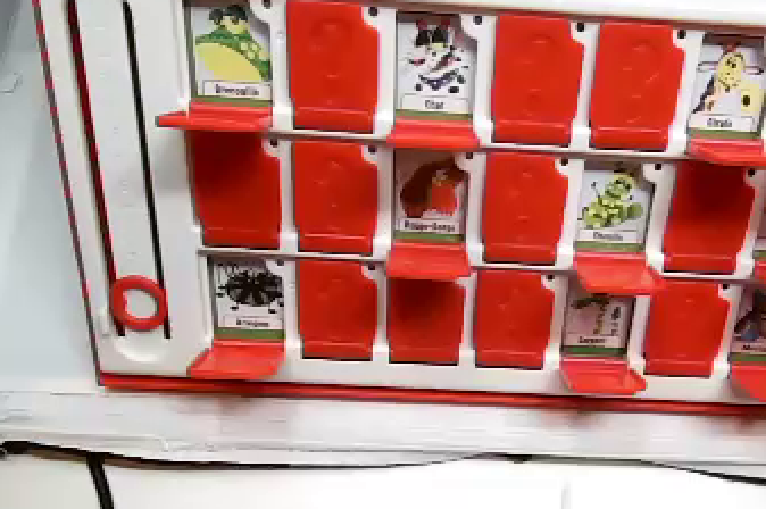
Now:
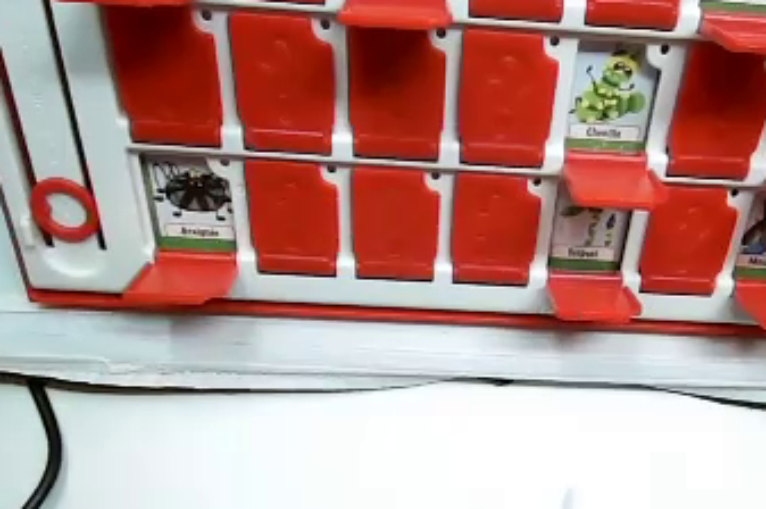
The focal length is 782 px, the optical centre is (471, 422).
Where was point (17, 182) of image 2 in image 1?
[99, 278]
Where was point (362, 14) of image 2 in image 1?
[403, 141]
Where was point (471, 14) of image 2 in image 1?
[494, 140]
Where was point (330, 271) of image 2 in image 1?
[366, 356]
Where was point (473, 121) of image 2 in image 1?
[495, 226]
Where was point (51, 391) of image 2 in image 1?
[108, 467]
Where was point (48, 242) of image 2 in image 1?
[120, 331]
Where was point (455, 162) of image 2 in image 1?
[479, 261]
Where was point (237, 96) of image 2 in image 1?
[295, 207]
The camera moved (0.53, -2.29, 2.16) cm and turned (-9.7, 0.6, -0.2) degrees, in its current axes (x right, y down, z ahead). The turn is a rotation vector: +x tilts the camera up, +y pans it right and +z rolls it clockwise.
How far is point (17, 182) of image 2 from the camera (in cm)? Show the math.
In image 1: (99, 278)
Lens distortion: small
With the camera's turn undone = (99, 278) rotated by (9.7, -0.6, 0.2) degrees = (72, 133)
Shift in x = 72 - 17 = 55 px
Pixels from centre = 72 - 471 = -399 px
Depth = (focal length * move right - pixels from centre * move ahead) / shift = (782 * 0.53 - (-399) * 2.16) / 55 = (414.46 - (-861.84)) / 55 = 1276.3 / 55 = 23.2 cm
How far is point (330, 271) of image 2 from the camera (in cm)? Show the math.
In image 1: (366, 356)
Lens distortion: small
With the camera's turn undone = (366, 356) rotated by (9.7, -0.6, 0.2) degrees = (355, 219)
Shift in y = 219 - 271 = -52 px
Pixels from centre = 219 - 422 = -203 px
Depth = (focal length * move down - pixels from centre * move ahead) / shift = (782 * (-2.29) - (-203) * 2.16) / (-52) = (-1790.78 - (-438.48)) / (-52) = -1352.3 / (-52) = 26.0 cm
